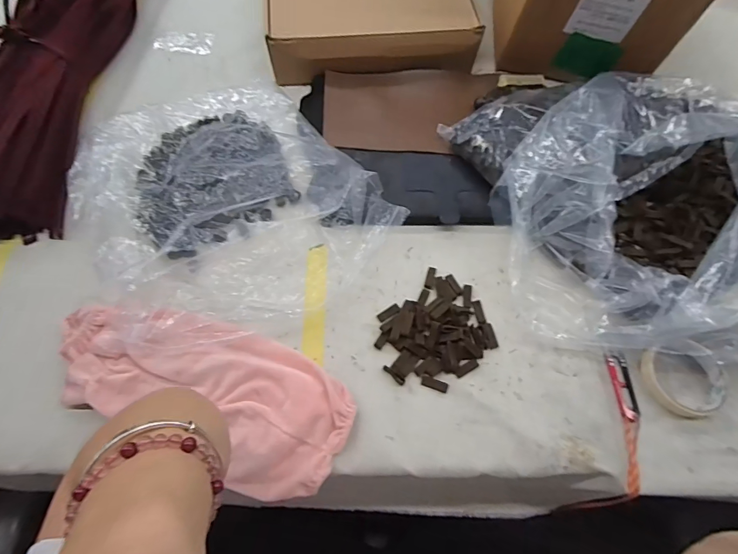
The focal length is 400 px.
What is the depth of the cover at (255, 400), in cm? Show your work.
Edge pixels: (66, 318), (337, 454)
True size ≈ 30.6 cm
Size in pixels = √((337 − 66)² + (454 − 318)²) = 303 px
Depth = focal length × true size ÷ size in pixels = 400 × 30.6 ÷ 303 = 40.4 cm
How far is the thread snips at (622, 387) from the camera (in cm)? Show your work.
Edge pixels: (613, 354), (633, 422)
True size ≈ 8.0 cm
Size in pixels = √((633 − 613)² + (422 − 354)²) = 71 px
Depth = focal length × true size ÷ size in pixels = 400 × 8.0 ÷ 71 = 45.1 cm
